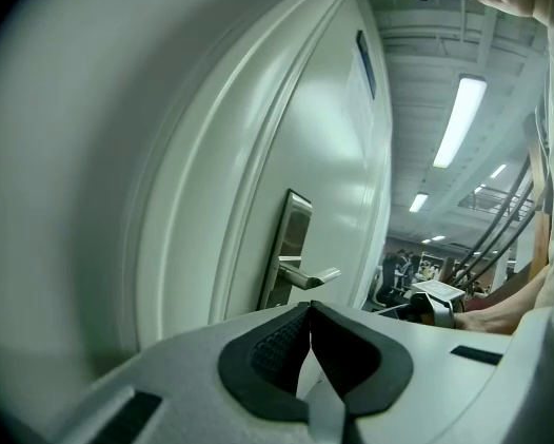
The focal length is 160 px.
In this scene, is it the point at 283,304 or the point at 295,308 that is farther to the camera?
the point at 283,304

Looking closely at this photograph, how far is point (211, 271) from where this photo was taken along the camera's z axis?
0.152m

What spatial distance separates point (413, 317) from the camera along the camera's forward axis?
138mm

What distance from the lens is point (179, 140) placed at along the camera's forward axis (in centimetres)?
9.2

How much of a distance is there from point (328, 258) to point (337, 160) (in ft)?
0.873

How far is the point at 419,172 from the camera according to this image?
5.795ft

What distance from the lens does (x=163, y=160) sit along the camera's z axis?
89 millimetres

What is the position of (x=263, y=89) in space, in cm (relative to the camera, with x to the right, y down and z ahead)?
(-1.8, -14.0, 14.1)

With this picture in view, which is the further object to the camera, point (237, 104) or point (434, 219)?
point (434, 219)

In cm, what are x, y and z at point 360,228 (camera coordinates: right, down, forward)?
(39.4, 3.0, 68.5)

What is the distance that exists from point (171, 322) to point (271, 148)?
21.1 cm

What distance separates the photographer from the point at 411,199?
2.441m

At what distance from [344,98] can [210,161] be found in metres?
0.392

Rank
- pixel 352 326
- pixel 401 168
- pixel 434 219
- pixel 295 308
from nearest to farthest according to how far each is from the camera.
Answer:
pixel 352 326, pixel 295 308, pixel 401 168, pixel 434 219

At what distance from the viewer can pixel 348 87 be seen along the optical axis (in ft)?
1.038

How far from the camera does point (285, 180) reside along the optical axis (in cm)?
22.7

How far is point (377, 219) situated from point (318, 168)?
950 mm

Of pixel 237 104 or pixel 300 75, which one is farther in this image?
pixel 300 75

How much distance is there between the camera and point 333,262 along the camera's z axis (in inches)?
18.47

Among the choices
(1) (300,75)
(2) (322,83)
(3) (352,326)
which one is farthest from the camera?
(2) (322,83)

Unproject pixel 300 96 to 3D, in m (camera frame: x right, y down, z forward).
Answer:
(0.031, -0.194, 0.206)

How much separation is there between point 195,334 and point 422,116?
215.9 cm

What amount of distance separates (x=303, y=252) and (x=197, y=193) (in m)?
0.240
